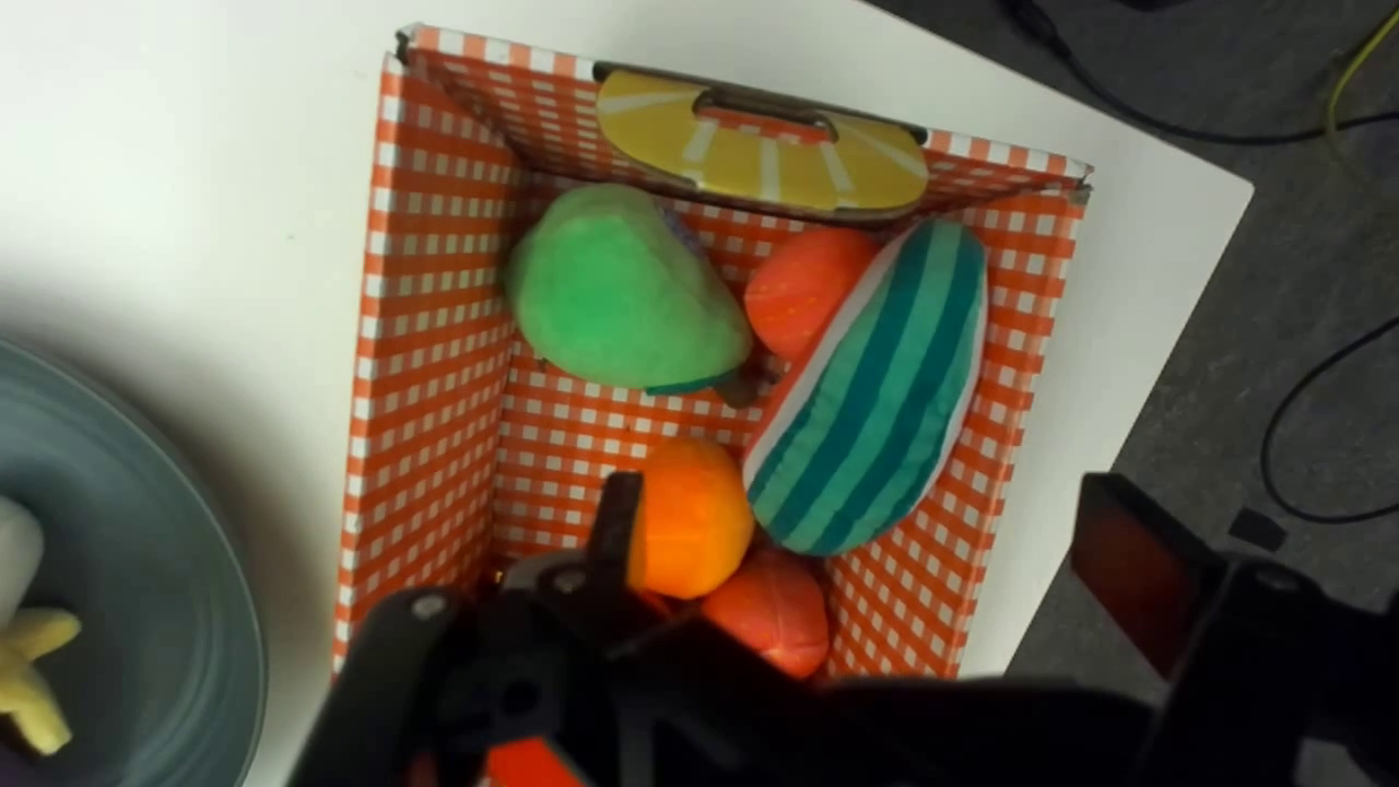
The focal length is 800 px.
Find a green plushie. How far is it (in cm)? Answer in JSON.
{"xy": [629, 313], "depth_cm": 24.2}
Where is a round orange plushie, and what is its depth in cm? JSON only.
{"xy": [765, 605], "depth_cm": 28.6}
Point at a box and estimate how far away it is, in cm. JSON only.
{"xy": [493, 438], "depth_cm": 30.4}
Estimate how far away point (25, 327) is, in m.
0.293
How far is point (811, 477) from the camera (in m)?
0.239
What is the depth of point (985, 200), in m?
0.241
